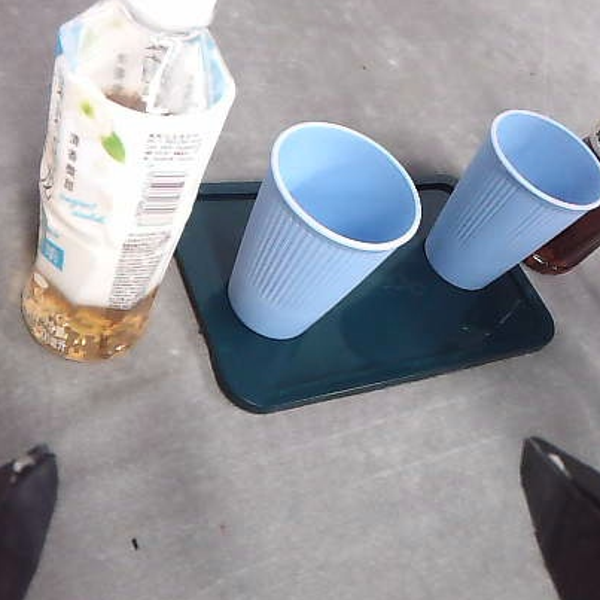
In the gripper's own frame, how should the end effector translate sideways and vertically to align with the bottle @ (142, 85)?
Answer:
Left: 0.051 meters, then up: 0.058 meters
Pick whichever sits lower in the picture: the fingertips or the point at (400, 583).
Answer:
The point at (400, 583)
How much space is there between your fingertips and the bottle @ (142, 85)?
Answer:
0.155 meters
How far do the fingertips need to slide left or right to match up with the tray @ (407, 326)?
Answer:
Right: 0.077 meters
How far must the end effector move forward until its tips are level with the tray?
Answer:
0.313 meters
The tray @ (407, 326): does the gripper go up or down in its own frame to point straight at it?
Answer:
Down
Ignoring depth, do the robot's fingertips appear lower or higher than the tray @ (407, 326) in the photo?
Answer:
Lower
